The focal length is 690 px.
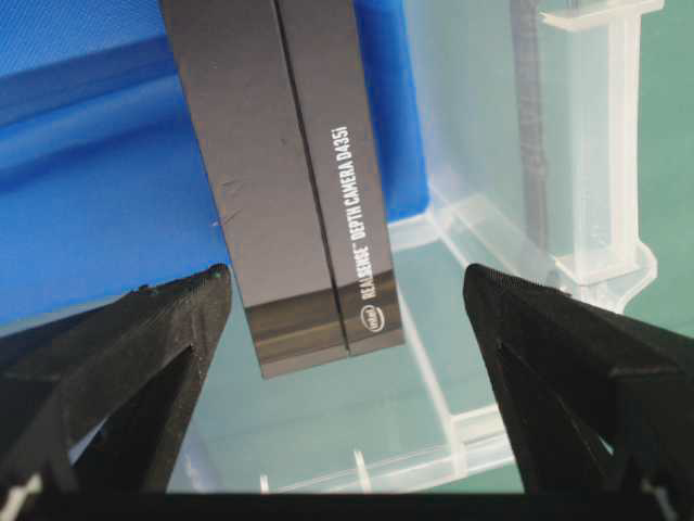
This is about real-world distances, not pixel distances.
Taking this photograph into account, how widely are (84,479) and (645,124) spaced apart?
0.339 metres

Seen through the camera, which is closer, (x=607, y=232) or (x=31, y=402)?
(x=31, y=402)

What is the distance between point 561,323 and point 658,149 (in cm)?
30.1

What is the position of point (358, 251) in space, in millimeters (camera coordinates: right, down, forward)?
(7, -1, 227)

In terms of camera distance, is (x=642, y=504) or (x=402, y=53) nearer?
(x=642, y=504)

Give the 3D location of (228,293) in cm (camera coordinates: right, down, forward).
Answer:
(-2.8, 1.0, 17.6)

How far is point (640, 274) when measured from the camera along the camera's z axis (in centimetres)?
19.6

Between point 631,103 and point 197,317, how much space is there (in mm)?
118

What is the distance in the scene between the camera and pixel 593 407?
9.6 cm

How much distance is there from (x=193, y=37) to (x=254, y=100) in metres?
0.024

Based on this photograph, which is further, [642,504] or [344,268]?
[344,268]

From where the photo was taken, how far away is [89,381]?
0.100m

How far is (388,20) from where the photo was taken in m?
0.285

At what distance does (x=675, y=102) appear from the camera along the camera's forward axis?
0.363 m

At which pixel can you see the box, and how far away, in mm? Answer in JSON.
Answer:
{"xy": [283, 163], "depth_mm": 208}

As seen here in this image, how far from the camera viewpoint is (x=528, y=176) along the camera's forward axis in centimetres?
23.1

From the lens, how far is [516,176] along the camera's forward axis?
242 mm

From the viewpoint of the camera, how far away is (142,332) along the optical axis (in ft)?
0.391
